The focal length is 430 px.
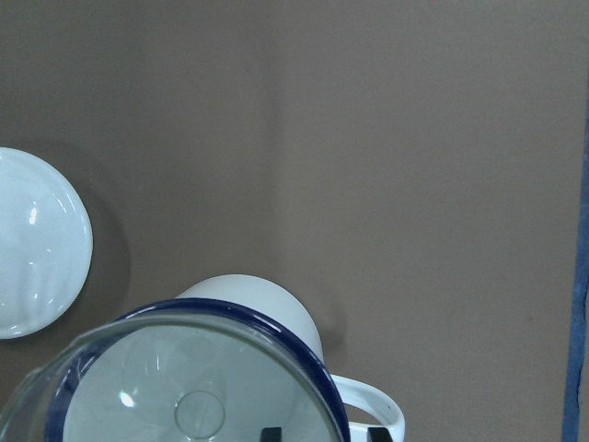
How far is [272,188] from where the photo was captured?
0.799 feet

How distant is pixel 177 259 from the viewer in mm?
247

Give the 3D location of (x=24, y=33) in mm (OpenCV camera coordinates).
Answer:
(-155, -109, 244)

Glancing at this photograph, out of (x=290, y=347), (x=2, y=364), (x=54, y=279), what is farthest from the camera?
(x=2, y=364)

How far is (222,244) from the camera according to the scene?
246mm

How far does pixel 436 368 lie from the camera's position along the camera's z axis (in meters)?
0.245

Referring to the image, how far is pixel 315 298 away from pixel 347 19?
6.22 inches

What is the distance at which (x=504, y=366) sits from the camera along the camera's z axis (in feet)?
0.800

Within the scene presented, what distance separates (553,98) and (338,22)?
12.7 cm

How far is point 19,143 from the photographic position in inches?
9.73

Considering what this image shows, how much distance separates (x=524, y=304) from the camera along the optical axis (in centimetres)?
24.2

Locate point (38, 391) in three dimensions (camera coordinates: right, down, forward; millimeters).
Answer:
(-116, 76, 192)

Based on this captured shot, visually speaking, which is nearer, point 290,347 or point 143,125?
point 290,347

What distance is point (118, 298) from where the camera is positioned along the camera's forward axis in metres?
0.249

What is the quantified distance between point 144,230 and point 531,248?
0.220 meters

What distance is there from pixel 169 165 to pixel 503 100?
191 mm

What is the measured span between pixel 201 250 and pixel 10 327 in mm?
111

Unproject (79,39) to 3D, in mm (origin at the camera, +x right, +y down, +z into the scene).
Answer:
(-123, -105, 244)

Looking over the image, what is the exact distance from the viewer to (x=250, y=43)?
241mm

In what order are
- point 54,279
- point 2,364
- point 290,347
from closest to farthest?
point 290,347 < point 54,279 < point 2,364

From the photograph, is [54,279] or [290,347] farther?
[54,279]

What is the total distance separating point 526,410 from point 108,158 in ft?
0.920
